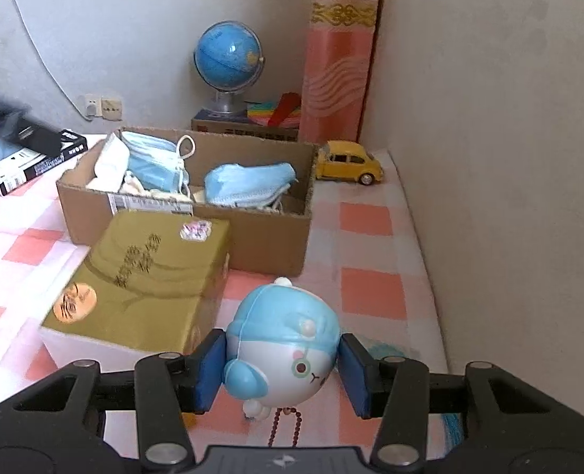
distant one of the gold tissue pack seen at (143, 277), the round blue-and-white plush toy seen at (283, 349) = gold tissue pack
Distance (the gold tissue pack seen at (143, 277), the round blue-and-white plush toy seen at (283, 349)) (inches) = 5.7
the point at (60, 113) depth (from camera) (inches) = 52.4
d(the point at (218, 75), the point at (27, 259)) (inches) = 35.2
